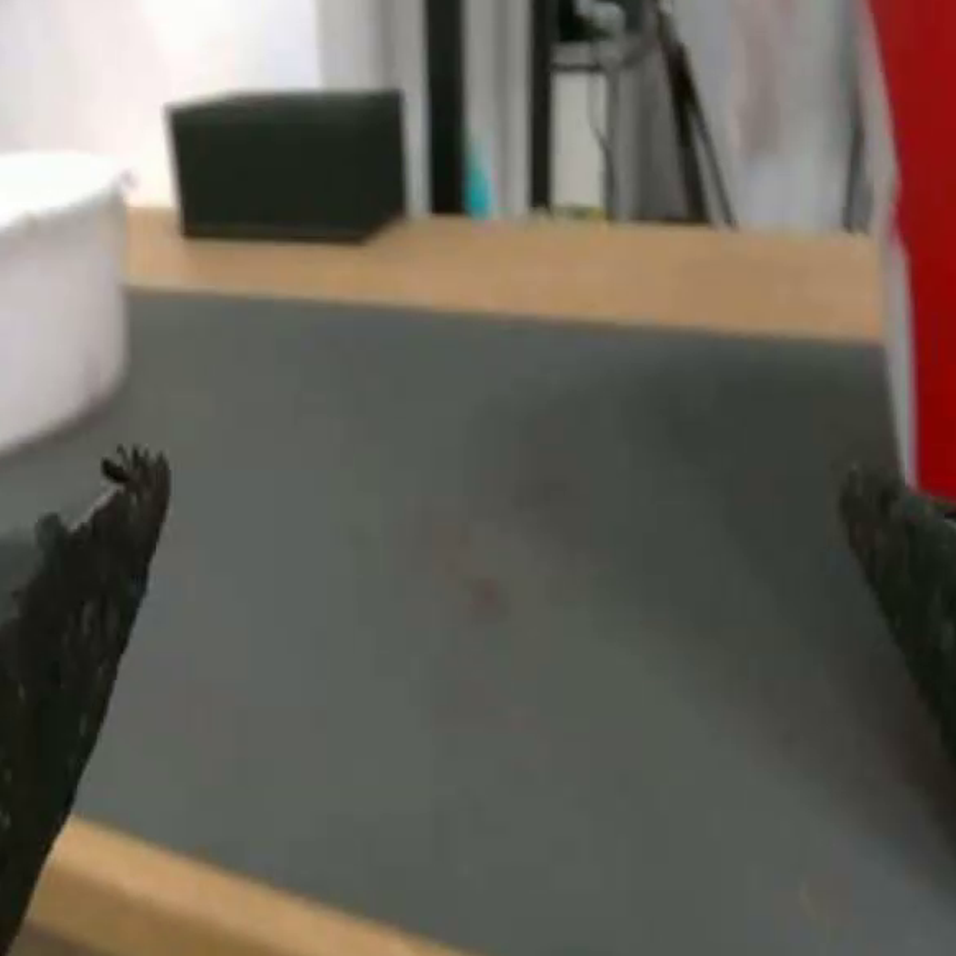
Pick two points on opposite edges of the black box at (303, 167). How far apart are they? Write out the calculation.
True span ~ 21.8 cm
Opposite edges: (176, 167), (403, 167)
Apparent span = 403 - 176 = 227 px
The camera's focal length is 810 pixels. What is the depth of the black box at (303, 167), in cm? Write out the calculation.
Depth = focal length * true span / apparent span = 810 * 21.8 / 227 = 77.8 cm
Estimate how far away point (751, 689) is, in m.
0.26
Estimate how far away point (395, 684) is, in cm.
27.4
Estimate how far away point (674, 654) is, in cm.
27.7
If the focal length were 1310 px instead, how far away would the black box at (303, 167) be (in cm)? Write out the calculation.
Depth = focal length * true span / apparent span = 1310 * 21.8 / 227 = 125.8 cm
